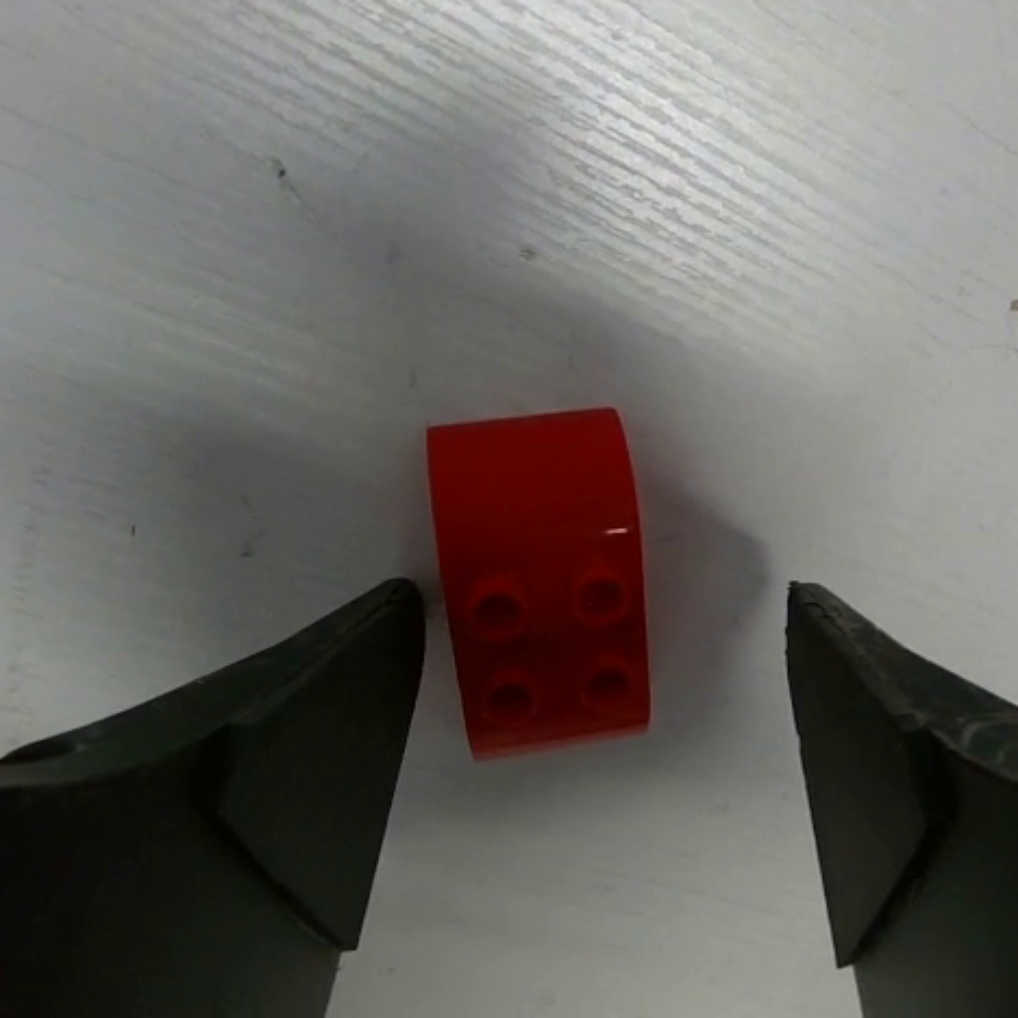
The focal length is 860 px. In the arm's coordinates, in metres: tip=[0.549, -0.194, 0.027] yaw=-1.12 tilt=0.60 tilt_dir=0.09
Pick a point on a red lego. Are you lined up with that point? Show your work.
Red lego: pixel (540, 584)
Going straight down, the gripper lands at: (601, 600)
Offset right in the image ≈ -0.012 m
Offset up in the image ≈ 0.010 m
Image right, in the arm's axes = (cos(yaw), sin(yaw)) = (cos(-1.12), sin(-1.12)) = (0.436, -0.900)
Image up, in the arm's axes = (-sin(yaw), cos(yaw)) = (0.900, 0.436)
Move = offset right × image right + offset up × image up = -0.012 × (0.436, -0.900) + 0.010 × (0.900, 0.436) = (0.004, 0.015) m
Goal = tip + move = (0.549, -0.194) + (0.004, 0.015) = (0.553, -0.179) m
Length of the move = √(0.004² + 0.015²) = 0.016 m
Lined up (within 0.02 m)? 0.016 < 0.02, so yes
